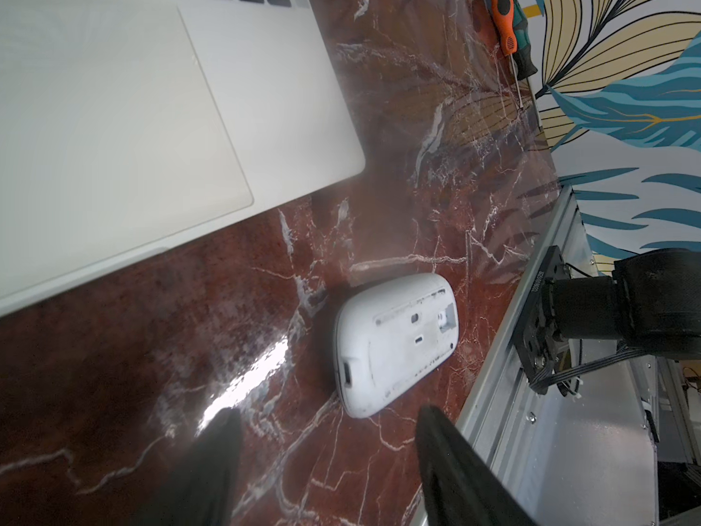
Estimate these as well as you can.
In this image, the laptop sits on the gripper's left.
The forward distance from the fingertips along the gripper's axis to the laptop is 58 millimetres.
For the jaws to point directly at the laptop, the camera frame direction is up.
